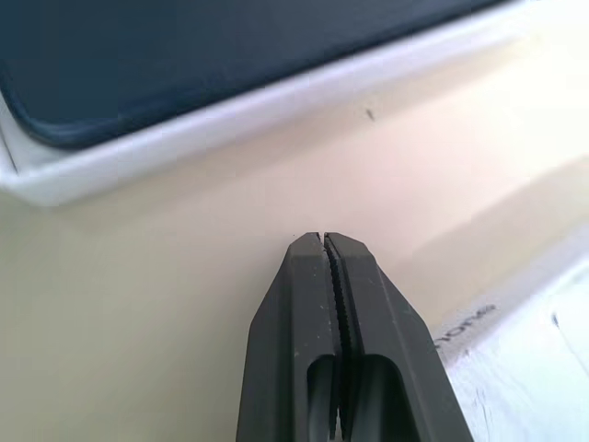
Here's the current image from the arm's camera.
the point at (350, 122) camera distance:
116mm.
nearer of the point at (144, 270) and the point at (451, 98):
The point at (144, 270).
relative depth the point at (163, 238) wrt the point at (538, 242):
-24mm.
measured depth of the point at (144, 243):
95mm.
